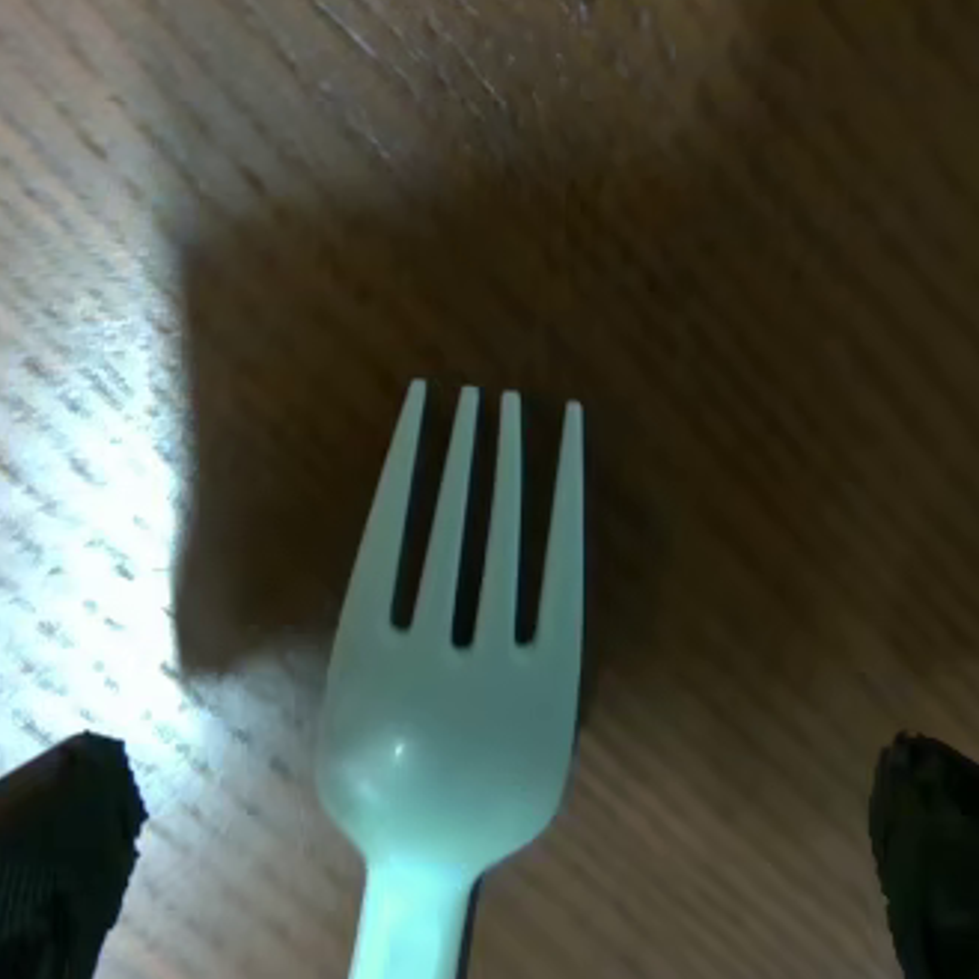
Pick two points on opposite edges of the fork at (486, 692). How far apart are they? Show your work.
True size ≈ 2.5 cm
Endpoints: (327, 673), (575, 704)
Apparent size = √((575 - 327)² + (704 - 673)²) = 250 px
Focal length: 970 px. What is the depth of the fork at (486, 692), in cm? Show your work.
Distance from the camera = focal length · true size / apparent size = 970 · 2.5 / 250 = 9.7 cm
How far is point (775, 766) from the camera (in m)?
0.11
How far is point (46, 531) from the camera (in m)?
0.10
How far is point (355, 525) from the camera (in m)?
0.10
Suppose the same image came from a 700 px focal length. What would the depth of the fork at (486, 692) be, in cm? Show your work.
Distance from the camera = focal length · true size / apparent size = 700 · 2.5 / 250 = 7.0 cm
